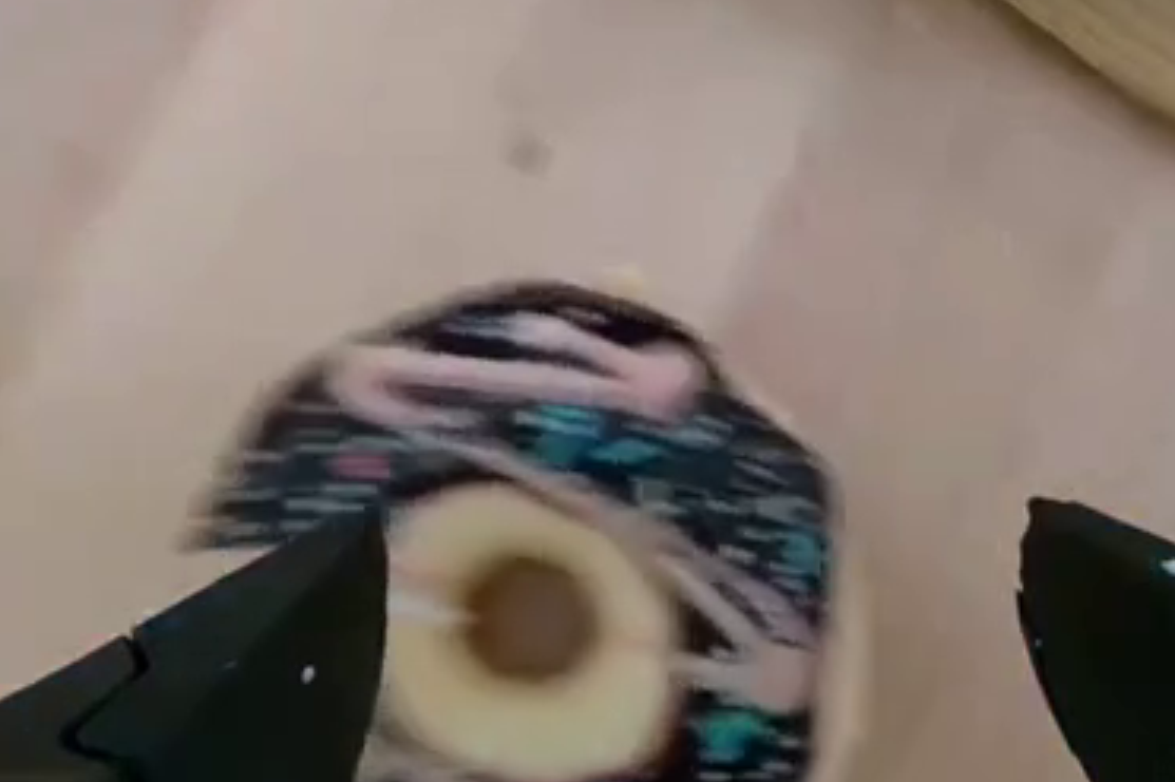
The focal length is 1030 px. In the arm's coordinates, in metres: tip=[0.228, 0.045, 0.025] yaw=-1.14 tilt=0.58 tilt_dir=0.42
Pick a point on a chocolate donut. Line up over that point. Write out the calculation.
Chocolate donut: at (533, 603)
Spot straight below the gripper: (688, 535)
Offset right in the image: about -0.018 m
Offset up in the image: about -0.008 m
Image right, in the arm's axes = (cos(yaw), sin(yaw)) = (cos(-1.14), sin(-1.14)) = (0.418, -0.909)
Image up, in the arm's axes = (-sin(yaw), cos(yaw)) = (0.909, 0.418)
Move = offset right * image right + offset up * image up = -0.018 * (0.418, -0.909) + (-0.008) * (0.909, 0.418) = (-0.015, 0.013) m
New position = tip + move = (0.228, 0.045) + (-0.015, 0.013) = (0.213, 0.058) m
Distance to move = sqrt((-0.015)^2 + 0.013^2) = 0.01985 m
Already lined up (within 0.02 m)? 0.01985 < 0.02, so yes
